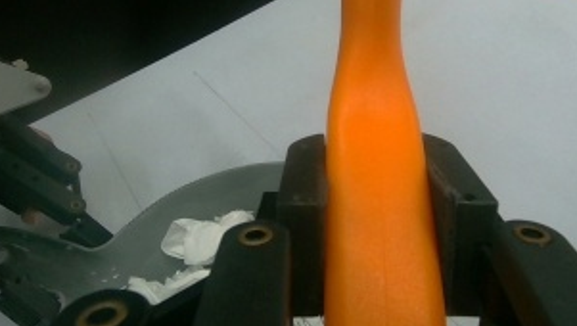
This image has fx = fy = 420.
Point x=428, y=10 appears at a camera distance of 14 inches.
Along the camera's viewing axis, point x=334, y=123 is 4 inches out.
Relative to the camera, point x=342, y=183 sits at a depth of 3 inches.
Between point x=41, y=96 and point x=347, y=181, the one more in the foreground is point x=347, y=181.
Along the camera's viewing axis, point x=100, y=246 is 9 inches out.
